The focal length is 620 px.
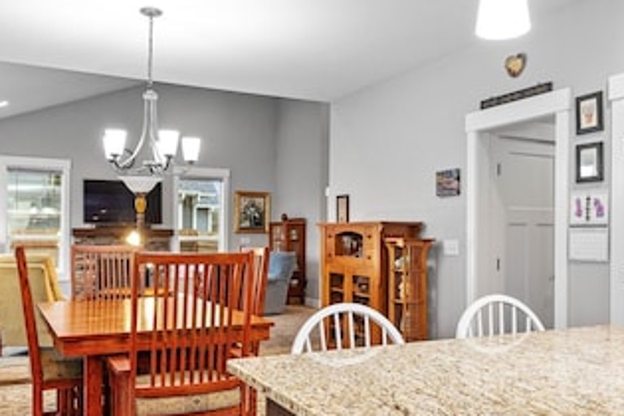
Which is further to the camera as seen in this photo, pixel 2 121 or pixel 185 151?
pixel 2 121

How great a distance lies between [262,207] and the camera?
10.7 meters

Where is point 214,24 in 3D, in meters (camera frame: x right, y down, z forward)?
(-0.63, -1.19, 4.17)

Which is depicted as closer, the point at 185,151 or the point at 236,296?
the point at 236,296

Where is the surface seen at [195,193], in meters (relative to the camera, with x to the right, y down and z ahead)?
(-1.92, -0.23, 10.36)

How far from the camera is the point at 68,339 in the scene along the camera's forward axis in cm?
261

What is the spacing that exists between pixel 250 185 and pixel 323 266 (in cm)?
530

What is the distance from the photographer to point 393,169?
215 inches

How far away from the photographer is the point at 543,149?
4671 millimetres

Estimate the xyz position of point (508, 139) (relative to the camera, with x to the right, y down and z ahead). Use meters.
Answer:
(1.42, -0.49, 4.52)

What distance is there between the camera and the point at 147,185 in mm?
5293

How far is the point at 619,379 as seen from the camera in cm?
136

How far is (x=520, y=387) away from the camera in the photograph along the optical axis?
1280mm

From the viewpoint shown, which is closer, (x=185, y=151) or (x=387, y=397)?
(x=387, y=397)

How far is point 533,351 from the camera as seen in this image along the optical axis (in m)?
1.69

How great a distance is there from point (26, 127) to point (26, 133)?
0.09m

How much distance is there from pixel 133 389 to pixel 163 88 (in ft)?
26.9

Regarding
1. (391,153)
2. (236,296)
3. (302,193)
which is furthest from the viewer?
(302,193)

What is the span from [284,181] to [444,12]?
6.83 m

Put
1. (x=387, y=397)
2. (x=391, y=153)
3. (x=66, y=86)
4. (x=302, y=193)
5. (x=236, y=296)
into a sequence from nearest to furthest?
(x=387, y=397), (x=236, y=296), (x=391, y=153), (x=66, y=86), (x=302, y=193)

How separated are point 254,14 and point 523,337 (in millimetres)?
2819

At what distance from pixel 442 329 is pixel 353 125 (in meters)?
2.28

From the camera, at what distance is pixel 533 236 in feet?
15.2
